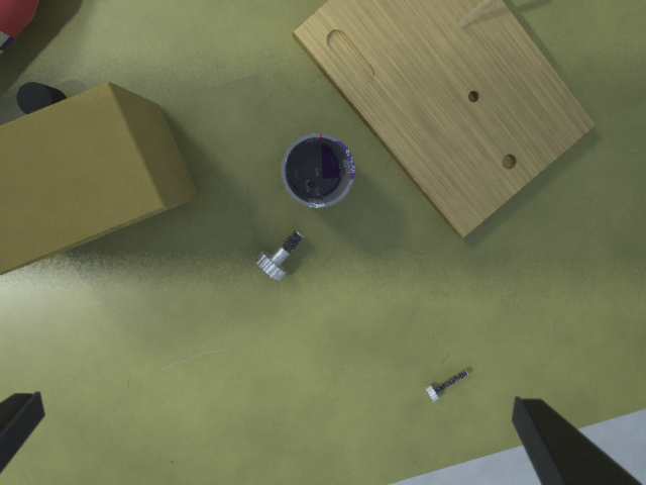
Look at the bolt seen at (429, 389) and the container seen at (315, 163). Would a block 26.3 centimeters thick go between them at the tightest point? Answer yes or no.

no

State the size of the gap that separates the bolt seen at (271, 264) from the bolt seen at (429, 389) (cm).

11.3 centimeters

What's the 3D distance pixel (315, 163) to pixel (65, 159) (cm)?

13.4 centimeters

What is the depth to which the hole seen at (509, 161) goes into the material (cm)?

0.7 centimeters

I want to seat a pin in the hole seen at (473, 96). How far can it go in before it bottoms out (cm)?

0.9 centimeters

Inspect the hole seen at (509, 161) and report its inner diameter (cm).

0.8 centimeters

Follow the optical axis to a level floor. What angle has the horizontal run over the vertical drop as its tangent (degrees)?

9°

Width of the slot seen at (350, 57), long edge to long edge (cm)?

1.1 centimeters

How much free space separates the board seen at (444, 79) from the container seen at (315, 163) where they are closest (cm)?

2.2 centimeters

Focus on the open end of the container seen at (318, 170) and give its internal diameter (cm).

3.3 centimeters

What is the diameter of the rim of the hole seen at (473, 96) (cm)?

0.6 centimeters

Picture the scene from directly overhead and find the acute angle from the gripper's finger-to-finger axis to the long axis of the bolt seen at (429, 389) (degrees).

32°

